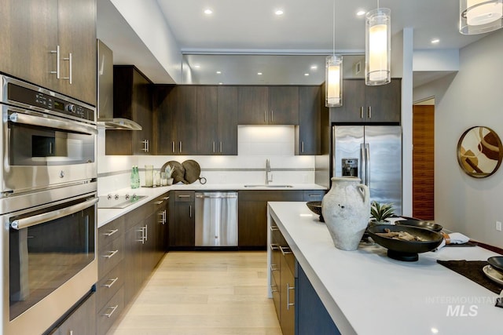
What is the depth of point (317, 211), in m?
2.102
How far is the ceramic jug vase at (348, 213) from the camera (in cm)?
134.5
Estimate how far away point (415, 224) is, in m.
1.646
